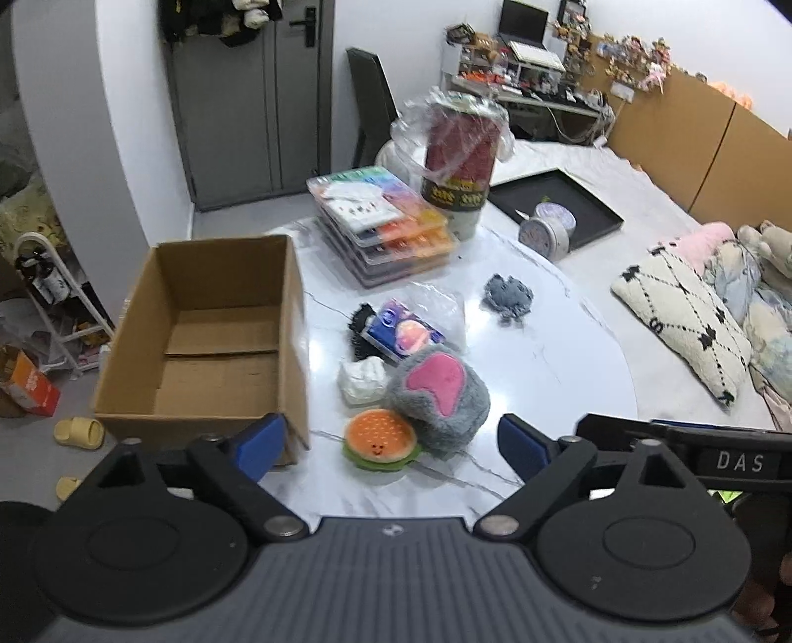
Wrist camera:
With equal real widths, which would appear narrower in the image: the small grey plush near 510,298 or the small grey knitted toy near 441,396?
the small grey plush
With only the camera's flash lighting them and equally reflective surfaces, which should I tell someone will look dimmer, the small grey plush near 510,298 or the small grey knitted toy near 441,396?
the small grey plush
